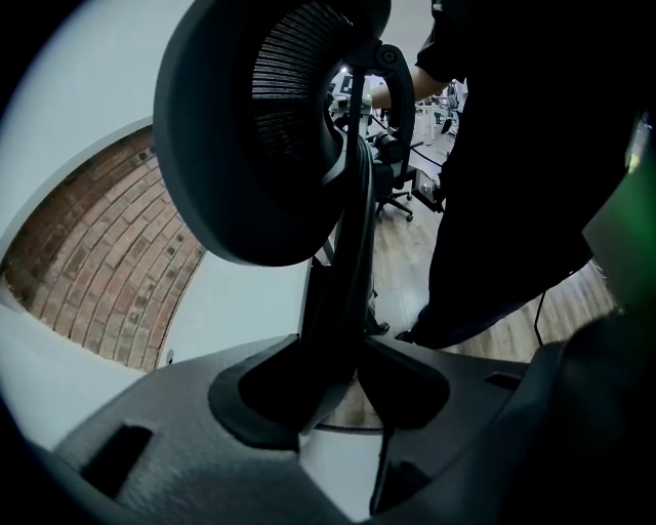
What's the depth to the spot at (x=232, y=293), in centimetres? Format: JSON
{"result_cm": 46.0}
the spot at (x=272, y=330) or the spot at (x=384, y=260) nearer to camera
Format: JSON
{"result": "spot at (x=272, y=330)"}
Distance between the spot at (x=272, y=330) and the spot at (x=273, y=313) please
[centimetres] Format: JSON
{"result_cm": 4.7}
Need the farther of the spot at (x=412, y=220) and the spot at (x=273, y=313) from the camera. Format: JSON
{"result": "spot at (x=412, y=220)"}
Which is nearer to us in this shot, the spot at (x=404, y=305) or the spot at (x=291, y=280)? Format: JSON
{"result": "spot at (x=291, y=280)"}
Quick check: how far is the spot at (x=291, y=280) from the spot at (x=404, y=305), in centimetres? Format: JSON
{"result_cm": 89.9}
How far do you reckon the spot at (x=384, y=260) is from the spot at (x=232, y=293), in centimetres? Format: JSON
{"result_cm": 113.6}
